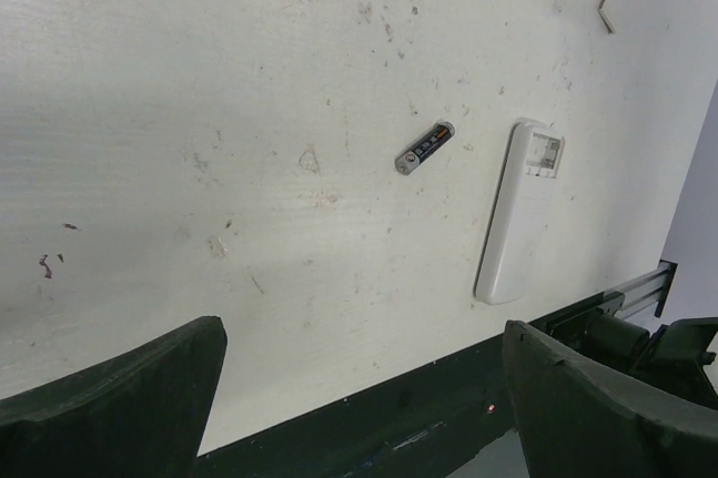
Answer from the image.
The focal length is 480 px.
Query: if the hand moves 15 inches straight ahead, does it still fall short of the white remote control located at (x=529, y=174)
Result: No
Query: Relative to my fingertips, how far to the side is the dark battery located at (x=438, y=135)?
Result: Right 3.7 centimetres
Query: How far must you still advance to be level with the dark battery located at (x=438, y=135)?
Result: 14.9 centimetres
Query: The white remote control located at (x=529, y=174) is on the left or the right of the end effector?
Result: Right
